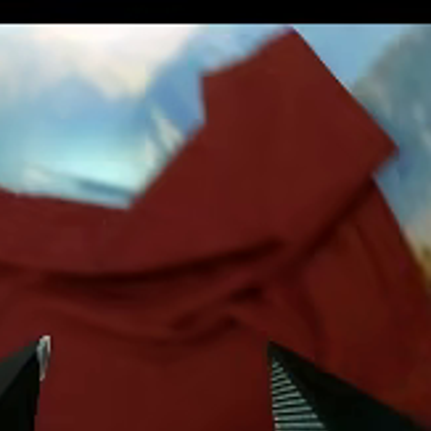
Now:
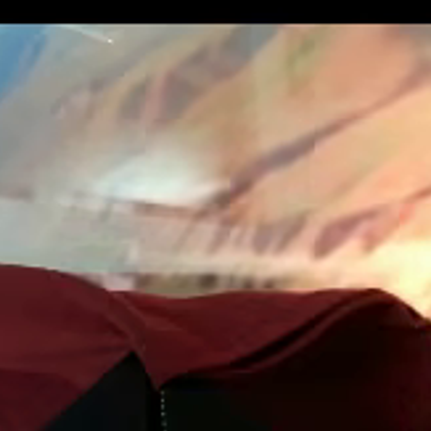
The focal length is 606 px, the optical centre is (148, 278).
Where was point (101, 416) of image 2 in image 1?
on the gripper
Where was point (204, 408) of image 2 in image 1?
on the gripper
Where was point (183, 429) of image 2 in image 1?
on the gripper
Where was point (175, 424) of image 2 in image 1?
on the gripper
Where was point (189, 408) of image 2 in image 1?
on the gripper
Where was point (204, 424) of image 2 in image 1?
on the gripper
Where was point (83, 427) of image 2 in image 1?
on the gripper
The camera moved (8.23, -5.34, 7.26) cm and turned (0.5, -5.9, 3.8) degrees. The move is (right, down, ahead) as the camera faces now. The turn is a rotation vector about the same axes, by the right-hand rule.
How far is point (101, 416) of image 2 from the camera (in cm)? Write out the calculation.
Same point in image 1: it moves with the camera, so can't triangulate
Depth ≈ 14.3 cm
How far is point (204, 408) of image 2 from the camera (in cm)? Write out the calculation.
Same point in image 1: it moves with the camera, so can't triangulate
Depth ≈ 14.8 cm
